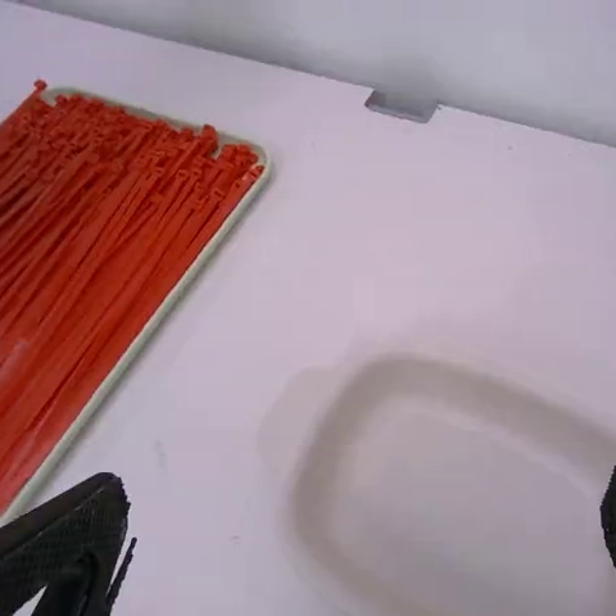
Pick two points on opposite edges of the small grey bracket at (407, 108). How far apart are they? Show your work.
True size ≈ 6.7 cm
Opposite edges: (366, 100), (434, 113)
Size in the image = √((434 - 366)² + (113 - 100)²) = 69 px
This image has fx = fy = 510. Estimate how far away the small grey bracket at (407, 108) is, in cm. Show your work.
Depth = focal length · true size / size in the image = 510 · 6.7 / 69 = 49.5 cm
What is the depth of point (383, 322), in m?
0.352
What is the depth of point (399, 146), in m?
0.443
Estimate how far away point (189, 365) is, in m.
0.340
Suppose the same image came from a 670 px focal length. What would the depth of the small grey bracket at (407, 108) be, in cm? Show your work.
Depth = focal length · true size / size in the image = 670 · 6.7 / 69 = 65.1 cm
